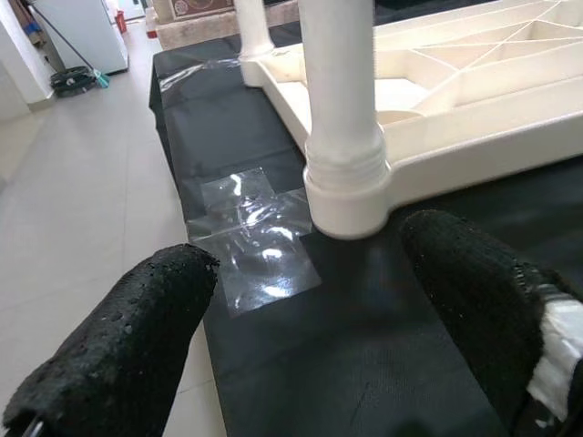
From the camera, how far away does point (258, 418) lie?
15.7 cm

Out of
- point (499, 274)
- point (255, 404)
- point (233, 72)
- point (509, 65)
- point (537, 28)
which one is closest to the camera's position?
point (499, 274)

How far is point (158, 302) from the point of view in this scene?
0.236 feet

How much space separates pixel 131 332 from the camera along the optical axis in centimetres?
6.3

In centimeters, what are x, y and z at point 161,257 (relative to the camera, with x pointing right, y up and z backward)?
(-3.1, -0.9, -8.5)

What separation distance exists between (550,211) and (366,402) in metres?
0.159

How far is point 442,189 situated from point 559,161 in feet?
0.282

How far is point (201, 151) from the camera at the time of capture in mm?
367

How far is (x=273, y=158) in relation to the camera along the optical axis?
33.5cm

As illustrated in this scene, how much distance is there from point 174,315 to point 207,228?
200mm

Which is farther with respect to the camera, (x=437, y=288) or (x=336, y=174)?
(x=336, y=174)

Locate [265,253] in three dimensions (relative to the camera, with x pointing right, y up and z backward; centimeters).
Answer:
(-2.0, -2.3, -23.8)

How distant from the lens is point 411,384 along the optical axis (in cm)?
15.7

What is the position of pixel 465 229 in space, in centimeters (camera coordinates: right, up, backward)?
(3.8, -0.3, -8.3)

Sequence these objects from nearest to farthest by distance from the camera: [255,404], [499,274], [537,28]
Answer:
[499,274] → [255,404] → [537,28]

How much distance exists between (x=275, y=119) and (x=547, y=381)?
0.371m

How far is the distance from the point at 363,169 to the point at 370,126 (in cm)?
2.4

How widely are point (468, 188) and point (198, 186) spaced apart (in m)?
0.211

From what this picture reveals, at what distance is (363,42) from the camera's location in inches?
6.86

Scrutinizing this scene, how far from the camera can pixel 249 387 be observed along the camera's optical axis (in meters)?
0.170

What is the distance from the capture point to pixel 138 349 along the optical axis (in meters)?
0.062

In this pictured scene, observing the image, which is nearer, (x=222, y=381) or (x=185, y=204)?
(x=222, y=381)

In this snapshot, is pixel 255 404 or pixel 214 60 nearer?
pixel 255 404
